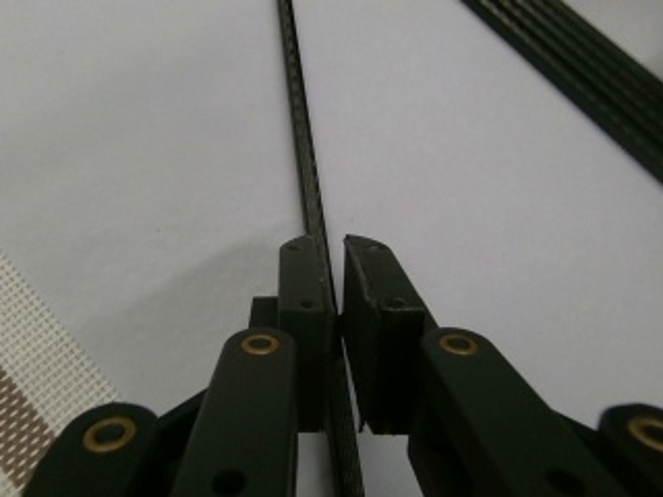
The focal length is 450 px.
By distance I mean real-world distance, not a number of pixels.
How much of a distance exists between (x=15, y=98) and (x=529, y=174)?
0.149m

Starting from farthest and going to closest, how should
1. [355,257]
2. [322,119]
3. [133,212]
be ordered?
[322,119]
[133,212]
[355,257]

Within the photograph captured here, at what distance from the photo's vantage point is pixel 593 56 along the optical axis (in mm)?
158

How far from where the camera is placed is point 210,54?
131 millimetres

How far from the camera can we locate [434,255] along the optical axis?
12.6 cm

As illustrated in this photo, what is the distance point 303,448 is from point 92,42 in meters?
0.124

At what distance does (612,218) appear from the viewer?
0.142 m

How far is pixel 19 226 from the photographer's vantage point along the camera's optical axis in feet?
0.342

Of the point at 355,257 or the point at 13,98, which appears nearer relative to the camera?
the point at 355,257

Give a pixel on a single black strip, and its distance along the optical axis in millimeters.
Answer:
(301,135), 128 millimeters

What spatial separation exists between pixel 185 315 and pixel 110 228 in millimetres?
29

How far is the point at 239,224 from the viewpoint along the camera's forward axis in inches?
4.59

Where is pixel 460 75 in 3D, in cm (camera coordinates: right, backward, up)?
(4.1, -14.8, 5.6)

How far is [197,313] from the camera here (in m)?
0.107

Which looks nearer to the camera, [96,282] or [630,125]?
[96,282]

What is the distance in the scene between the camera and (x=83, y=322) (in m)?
0.101

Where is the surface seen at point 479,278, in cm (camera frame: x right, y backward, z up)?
(4.0, -12.6, -0.8)

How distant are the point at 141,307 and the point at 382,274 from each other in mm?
59
